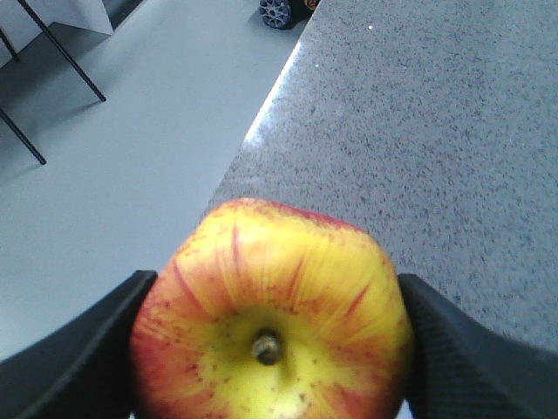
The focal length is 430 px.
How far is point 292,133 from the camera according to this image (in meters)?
0.43

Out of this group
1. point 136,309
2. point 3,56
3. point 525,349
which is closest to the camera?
point 525,349

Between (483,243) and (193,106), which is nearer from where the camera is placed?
(483,243)

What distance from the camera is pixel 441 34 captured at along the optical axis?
1.735 feet

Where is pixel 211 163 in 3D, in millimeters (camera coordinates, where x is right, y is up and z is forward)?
(-243, 111, 1533)

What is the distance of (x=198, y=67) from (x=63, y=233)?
0.88 m

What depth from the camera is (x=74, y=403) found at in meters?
0.07

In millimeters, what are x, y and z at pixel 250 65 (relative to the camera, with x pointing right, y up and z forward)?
(-124, 550, 1839)

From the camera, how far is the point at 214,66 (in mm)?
1838

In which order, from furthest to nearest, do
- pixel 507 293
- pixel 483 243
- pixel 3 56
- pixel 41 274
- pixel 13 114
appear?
pixel 3 56 > pixel 13 114 > pixel 41 274 > pixel 483 243 > pixel 507 293

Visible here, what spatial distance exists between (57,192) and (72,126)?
1.025 feet

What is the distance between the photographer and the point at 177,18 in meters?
2.04

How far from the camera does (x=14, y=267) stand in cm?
130.8

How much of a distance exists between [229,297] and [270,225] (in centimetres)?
1.8

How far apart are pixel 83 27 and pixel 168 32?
1.308ft

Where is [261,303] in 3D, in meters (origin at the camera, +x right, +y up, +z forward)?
(-0.004, -0.023, 0.091)

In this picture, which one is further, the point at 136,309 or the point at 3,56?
the point at 3,56

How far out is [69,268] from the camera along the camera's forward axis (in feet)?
4.29

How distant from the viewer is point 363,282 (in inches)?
3.66

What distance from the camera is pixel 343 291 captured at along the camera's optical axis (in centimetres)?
9.1

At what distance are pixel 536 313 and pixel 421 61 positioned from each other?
0.986 feet

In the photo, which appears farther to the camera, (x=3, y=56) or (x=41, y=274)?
(x=3, y=56)

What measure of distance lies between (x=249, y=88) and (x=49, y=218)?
88.0cm
